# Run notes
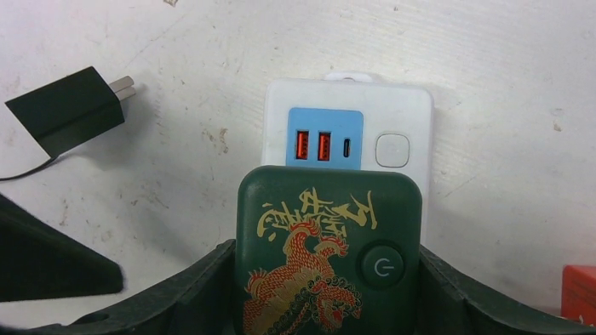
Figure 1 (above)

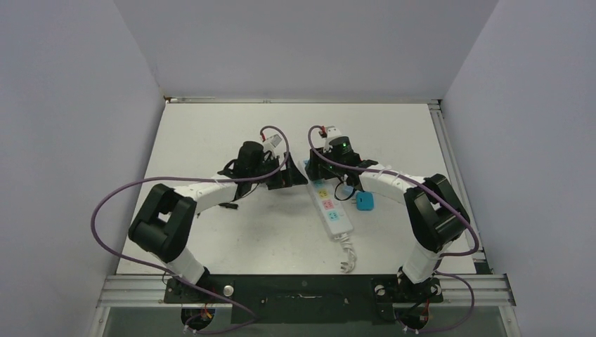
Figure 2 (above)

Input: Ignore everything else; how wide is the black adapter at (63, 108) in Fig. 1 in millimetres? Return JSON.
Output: {"value_mm": 37}
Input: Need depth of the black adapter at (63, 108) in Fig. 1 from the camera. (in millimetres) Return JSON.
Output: {"value_mm": 203}
